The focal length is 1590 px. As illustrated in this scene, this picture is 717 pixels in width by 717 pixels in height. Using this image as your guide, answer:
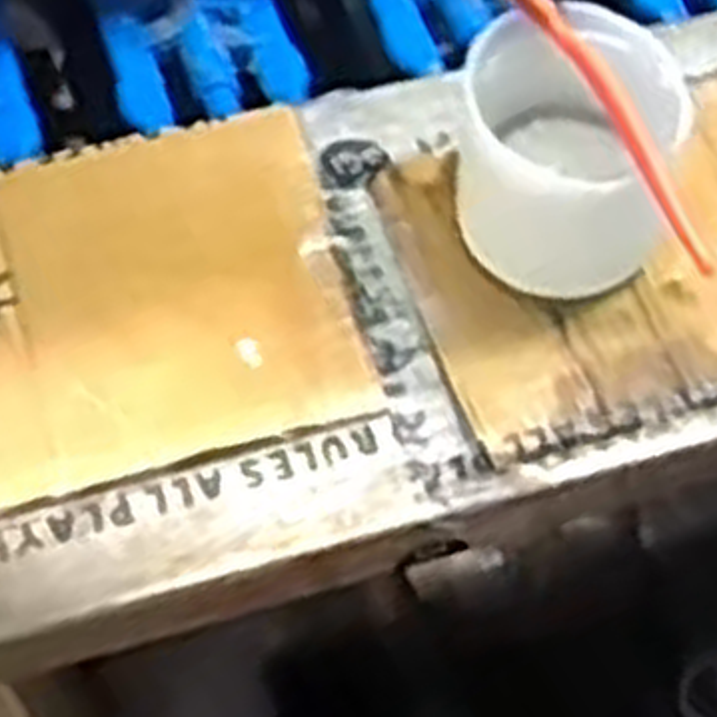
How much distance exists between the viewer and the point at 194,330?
69.0 centimetres

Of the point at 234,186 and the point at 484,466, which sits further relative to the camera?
the point at 234,186

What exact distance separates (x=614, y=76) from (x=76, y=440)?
26.6 cm

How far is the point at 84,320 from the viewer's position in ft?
2.279

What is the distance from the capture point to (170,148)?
74.8 centimetres

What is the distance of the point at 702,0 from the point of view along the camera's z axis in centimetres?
86.3

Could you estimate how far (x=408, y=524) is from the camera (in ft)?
2.129

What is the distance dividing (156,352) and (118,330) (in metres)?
0.020

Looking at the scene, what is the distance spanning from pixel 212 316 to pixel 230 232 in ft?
0.146

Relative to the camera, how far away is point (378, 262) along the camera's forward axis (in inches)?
28.12

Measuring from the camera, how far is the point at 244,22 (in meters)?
0.841

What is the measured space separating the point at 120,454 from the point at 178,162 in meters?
0.153

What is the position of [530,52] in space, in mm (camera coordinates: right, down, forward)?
(72, -128, 670)

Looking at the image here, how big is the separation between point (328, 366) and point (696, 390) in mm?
157

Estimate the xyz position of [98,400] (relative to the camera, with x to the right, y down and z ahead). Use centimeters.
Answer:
(-10.9, 1.8, 67.5)

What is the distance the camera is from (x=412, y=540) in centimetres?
65.4

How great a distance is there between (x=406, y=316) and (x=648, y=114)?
0.137 meters

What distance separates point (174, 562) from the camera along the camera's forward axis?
25.14 inches

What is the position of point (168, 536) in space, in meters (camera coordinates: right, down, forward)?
(-0.076, 0.072, 0.645)
